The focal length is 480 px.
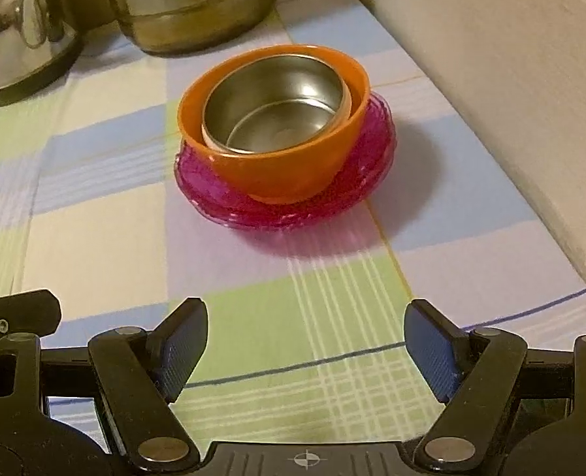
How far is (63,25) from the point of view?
2.232 feet

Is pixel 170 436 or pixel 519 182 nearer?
pixel 170 436

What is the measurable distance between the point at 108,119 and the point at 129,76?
0.10 metres

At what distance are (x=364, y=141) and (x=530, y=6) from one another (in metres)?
0.17

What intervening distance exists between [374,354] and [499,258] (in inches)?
4.64

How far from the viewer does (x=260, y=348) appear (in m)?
0.33

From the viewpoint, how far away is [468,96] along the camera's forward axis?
0.44m

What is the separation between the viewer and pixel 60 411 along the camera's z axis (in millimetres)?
291

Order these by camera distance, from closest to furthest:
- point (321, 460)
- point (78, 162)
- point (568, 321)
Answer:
point (321, 460), point (568, 321), point (78, 162)

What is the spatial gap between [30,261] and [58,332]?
0.11 metres

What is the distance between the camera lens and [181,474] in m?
0.06

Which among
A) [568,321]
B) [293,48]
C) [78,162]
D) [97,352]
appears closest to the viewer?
[97,352]

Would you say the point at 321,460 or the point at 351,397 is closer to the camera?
the point at 321,460

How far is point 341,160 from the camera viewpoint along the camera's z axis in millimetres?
354

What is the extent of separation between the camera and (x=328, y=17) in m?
0.64

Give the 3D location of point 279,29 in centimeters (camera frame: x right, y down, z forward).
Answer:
(-2.0, -28.9, 63.8)

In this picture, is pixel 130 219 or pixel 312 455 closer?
pixel 312 455

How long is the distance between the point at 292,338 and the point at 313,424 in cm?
6.5

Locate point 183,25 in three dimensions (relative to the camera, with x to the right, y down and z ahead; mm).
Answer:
(-148, -280, 599)

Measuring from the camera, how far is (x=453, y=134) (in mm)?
434

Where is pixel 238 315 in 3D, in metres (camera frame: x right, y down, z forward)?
(-0.039, 0.057, 0.354)

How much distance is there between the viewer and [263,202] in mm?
377

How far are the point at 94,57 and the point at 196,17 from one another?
225 mm
